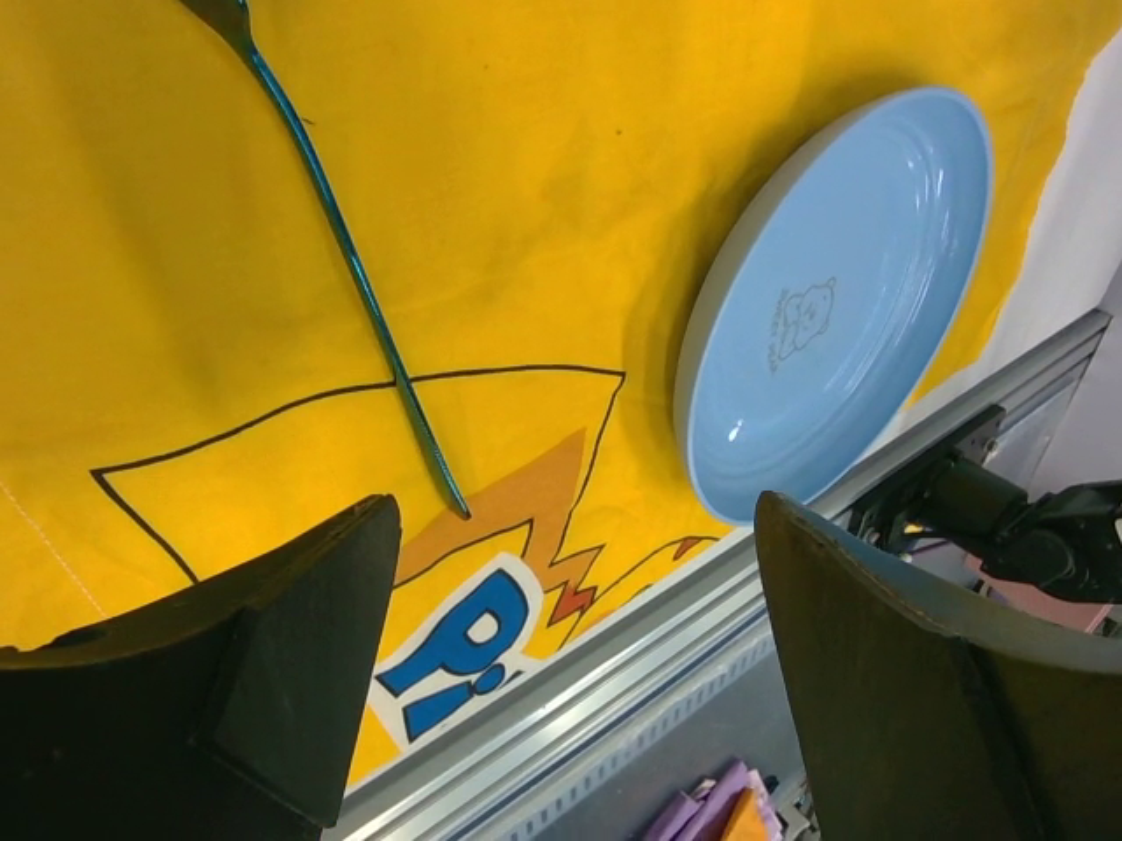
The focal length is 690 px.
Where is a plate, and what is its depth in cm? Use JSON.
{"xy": [835, 284], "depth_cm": 31.2}
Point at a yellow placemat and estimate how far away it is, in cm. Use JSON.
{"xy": [544, 165], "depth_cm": 19.2}
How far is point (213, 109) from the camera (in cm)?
13.8
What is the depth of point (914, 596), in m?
0.09
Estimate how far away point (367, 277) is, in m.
0.18
